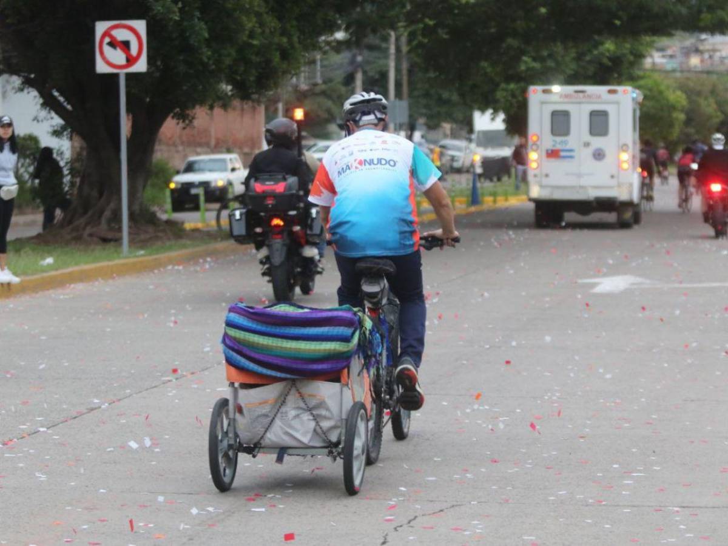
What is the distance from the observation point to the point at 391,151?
7.08 metres

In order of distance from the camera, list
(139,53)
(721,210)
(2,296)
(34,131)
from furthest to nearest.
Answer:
(34,131) → (721,210) → (139,53) → (2,296)

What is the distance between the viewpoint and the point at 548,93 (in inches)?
1131

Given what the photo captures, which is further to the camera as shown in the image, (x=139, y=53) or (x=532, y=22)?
(x=532, y=22)

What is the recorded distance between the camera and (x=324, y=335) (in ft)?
21.1

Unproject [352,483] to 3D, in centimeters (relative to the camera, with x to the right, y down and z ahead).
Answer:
(-5, 94, 644)

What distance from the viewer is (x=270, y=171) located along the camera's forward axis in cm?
1401

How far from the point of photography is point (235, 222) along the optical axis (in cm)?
1390

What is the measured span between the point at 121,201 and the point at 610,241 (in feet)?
26.8

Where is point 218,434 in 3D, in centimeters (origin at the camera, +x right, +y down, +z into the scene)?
(-65, 72, 645)

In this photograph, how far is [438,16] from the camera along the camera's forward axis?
28.9 metres

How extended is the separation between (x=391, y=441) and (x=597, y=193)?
20.7m

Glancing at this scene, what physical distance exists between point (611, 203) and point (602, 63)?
89.0ft

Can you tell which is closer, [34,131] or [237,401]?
[237,401]

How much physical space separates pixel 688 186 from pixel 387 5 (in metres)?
10.6

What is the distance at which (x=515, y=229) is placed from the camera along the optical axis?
92.2 ft

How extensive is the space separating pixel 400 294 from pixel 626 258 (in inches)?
540

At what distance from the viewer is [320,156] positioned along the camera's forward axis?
53.8 metres

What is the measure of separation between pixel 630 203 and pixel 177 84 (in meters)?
10.6

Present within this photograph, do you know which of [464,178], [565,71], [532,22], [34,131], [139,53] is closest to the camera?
[139,53]

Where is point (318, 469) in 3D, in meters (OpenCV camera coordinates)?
(-0.23, 0.97, 7.15)

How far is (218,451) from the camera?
6418 millimetres

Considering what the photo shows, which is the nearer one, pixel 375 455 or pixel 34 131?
pixel 375 455
